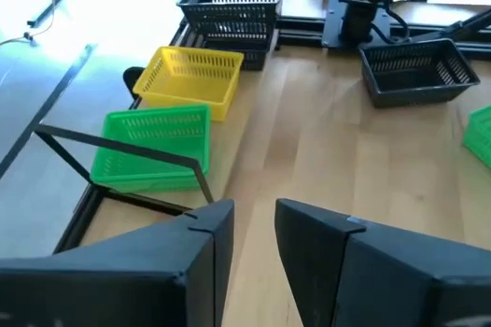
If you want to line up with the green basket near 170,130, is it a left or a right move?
left
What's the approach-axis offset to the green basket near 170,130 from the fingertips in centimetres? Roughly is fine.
36 centimeters
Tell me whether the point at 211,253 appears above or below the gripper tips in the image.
below
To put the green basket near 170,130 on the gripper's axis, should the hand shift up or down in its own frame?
down
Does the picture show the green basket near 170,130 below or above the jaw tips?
above
